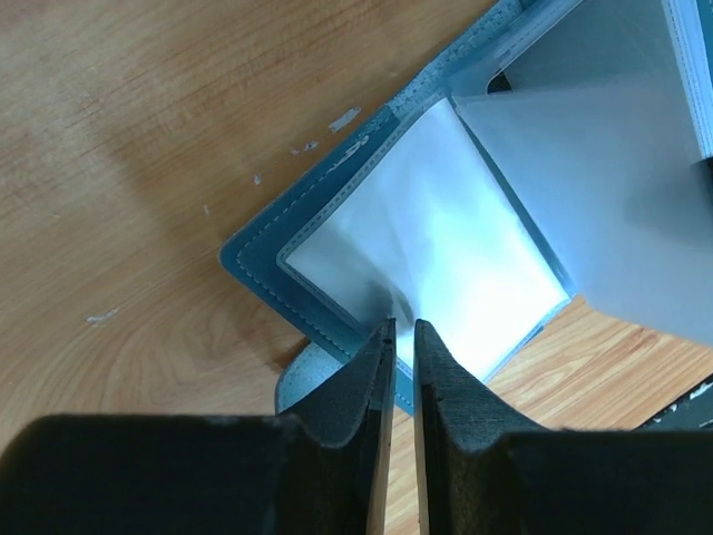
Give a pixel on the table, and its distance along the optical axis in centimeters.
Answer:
[82, 145], 11.0 centimeters

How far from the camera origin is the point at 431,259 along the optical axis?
0.466 feet

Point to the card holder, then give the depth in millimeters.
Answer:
(255, 264), 129 millimeters

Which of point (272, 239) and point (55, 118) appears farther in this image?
point (272, 239)

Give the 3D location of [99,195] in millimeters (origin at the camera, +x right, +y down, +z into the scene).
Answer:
(-58, -16, 116)

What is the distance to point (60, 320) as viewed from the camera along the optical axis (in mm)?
126

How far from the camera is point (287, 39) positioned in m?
0.112

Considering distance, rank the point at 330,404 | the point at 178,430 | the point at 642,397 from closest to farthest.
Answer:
the point at 178,430
the point at 330,404
the point at 642,397

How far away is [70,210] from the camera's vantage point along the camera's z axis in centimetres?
11.5

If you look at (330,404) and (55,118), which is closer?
(330,404)

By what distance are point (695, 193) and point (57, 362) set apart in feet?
0.501

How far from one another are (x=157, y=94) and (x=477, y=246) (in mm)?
93

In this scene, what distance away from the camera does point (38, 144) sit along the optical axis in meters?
0.108

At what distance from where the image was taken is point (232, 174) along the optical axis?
12.2 cm

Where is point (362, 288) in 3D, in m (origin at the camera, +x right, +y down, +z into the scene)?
(0.002, 0.006, 0.139)

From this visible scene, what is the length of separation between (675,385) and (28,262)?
26.9 cm

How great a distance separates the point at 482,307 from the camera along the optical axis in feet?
0.517

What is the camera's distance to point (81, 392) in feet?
0.446

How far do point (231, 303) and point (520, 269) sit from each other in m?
0.091
